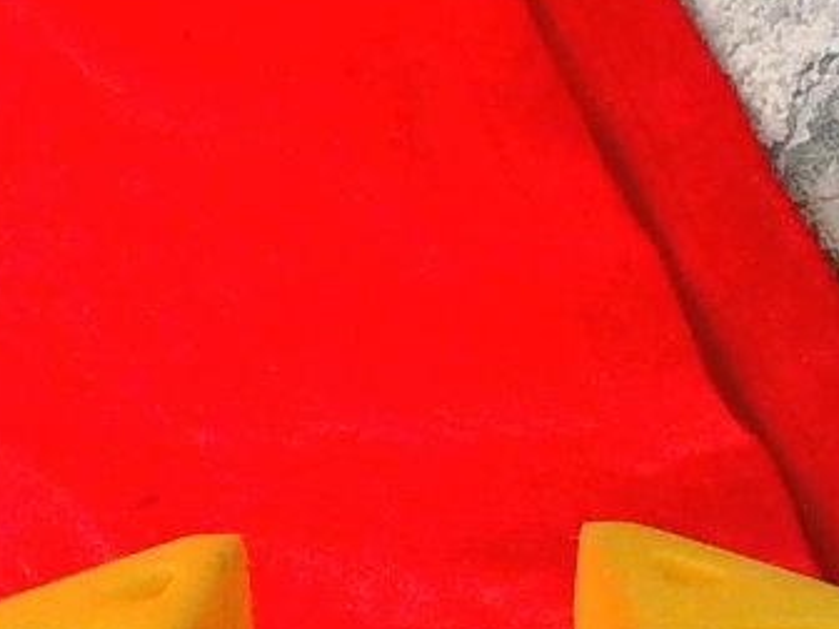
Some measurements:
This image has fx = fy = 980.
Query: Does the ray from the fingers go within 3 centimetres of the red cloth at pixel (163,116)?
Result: No.
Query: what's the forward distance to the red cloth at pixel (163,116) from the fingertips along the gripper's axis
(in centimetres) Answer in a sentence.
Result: Moving straight along its axis, the tool tip reaches the level of the red cloth at pixel (163,116) after 10.7 centimetres.
